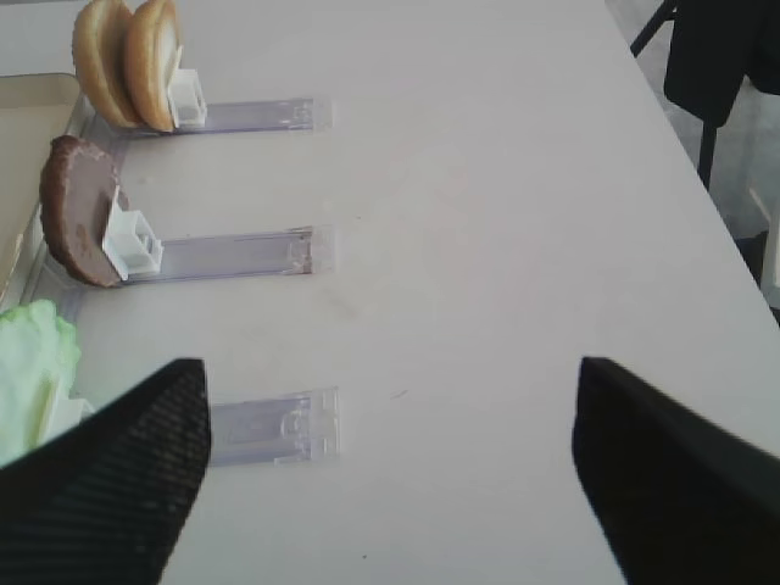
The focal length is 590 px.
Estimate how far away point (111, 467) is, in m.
0.083
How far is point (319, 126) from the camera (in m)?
0.452
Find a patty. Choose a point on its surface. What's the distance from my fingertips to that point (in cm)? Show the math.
Where the fingertips would meet: pixel (391, 396), depth ≈ 12.2 cm
Patty: pixel (77, 227), depth ≈ 30.2 cm
Forward = object depth − fingertip depth = 30.2 − 12.2 = 18.0 cm
Right of the fingertips ≈ -15.9 cm
Down from the fingertips ≈ -4.9 cm
Distance = √(forward² + right² + down²) = √(18.0² + (-15.9)² + (-4.9)²) = 24.5 cm
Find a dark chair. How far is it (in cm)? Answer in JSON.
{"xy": [719, 62], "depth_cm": 101.1}
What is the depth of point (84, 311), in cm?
33.7
